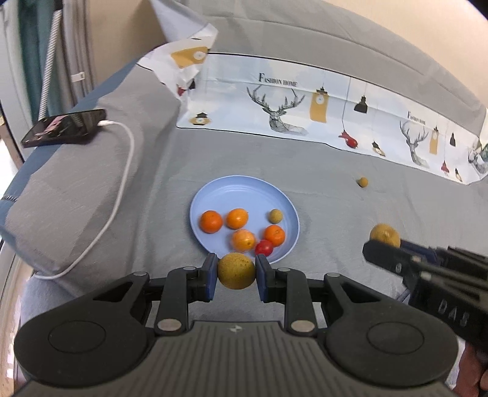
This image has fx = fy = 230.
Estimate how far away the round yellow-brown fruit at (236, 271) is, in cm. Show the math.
Actual span ~ 2.2 cm
Edge pixels: (236, 252), (236, 289)
Span in pixels = 289 - 252 = 37 px
Distance from the camera = focal length * actual span / span in pixels = 230 * 2.2 / 37 = 13.7 cm
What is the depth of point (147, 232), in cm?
36.0
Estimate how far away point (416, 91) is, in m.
0.584
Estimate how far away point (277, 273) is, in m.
0.105
